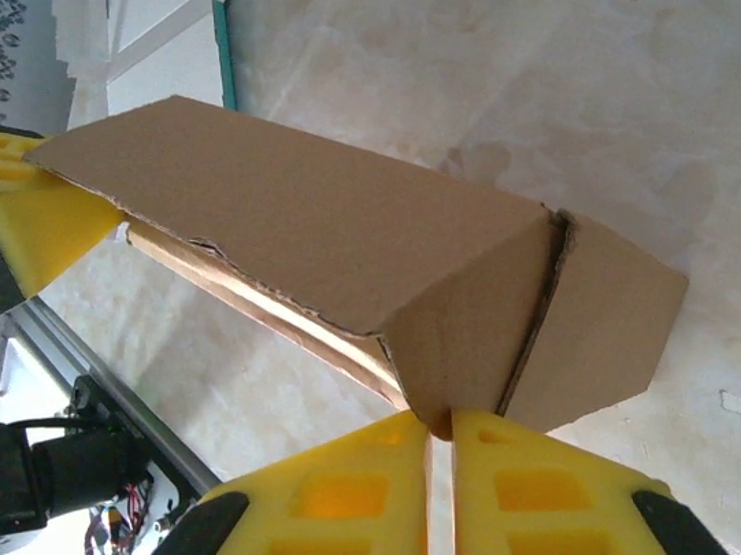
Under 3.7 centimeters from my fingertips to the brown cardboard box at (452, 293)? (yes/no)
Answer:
yes
